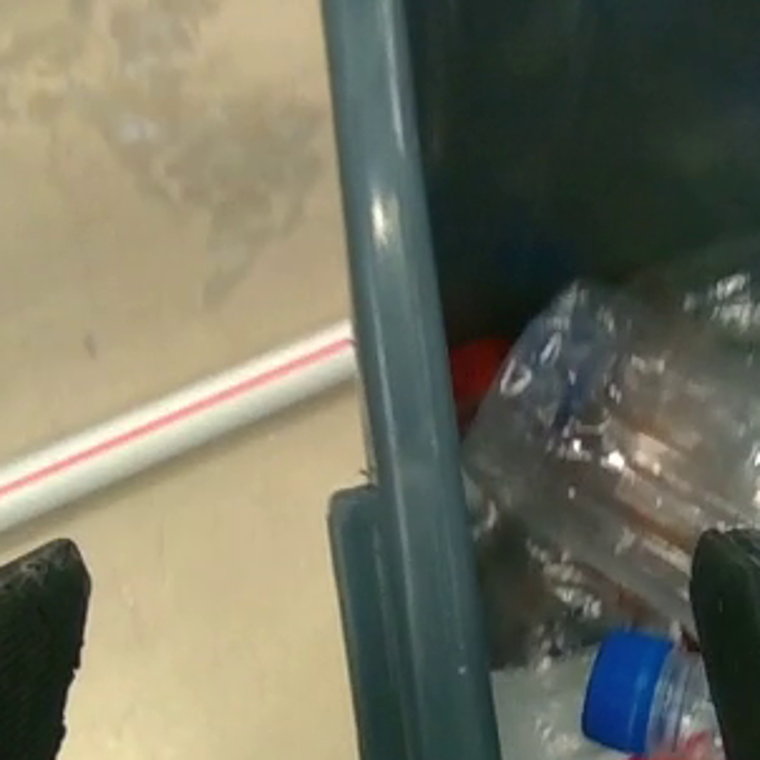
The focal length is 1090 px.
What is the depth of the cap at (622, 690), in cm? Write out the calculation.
Real span ~ 3.0 cm
Edges: (608, 745), (639, 633)
Span in pixels = sqrt((639 - 608)**2 + (745 - 633)**2) = 116 px
Depth = focal length * real span / span in pixels = 1090 * 3.0 / 116 = 28.2 cm
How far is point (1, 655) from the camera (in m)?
0.11
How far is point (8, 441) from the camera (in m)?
0.47
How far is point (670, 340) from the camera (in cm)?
29.9
